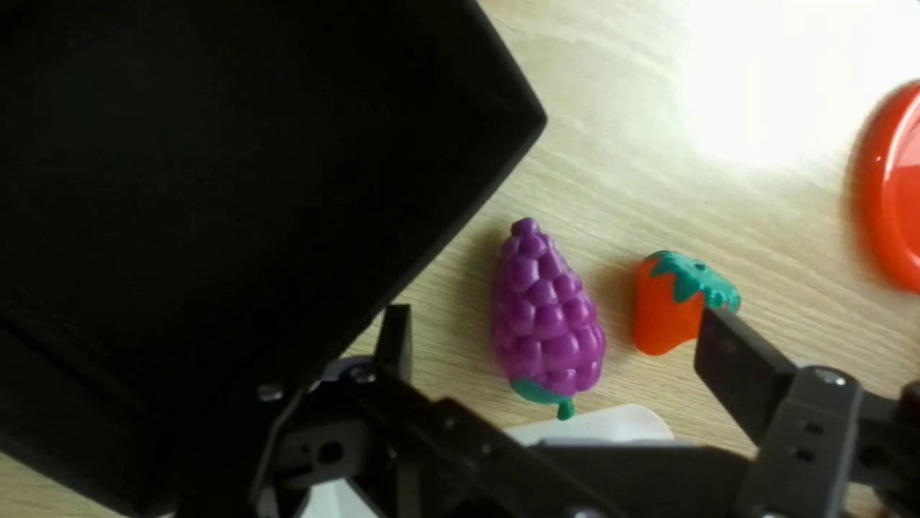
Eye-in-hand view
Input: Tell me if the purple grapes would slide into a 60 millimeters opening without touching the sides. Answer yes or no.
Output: yes
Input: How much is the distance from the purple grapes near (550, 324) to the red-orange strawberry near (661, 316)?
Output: roughly 64 millimeters
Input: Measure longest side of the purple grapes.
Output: roughly 65 millimeters
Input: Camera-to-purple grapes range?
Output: roughly 205 millimeters
